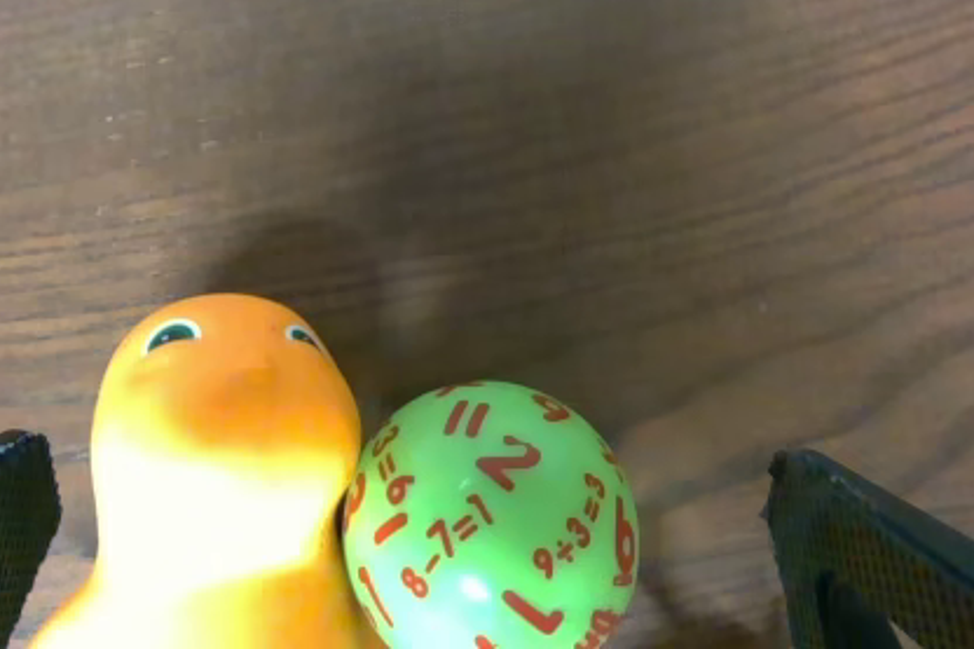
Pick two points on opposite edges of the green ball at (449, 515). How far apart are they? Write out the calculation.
Physical size ~ 6.2 cm
Endpoints: (345, 515), (635, 515)
Size in the image = 635 - 345 = 290 px
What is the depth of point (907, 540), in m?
0.071
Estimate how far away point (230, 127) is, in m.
0.236
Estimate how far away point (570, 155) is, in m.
0.232
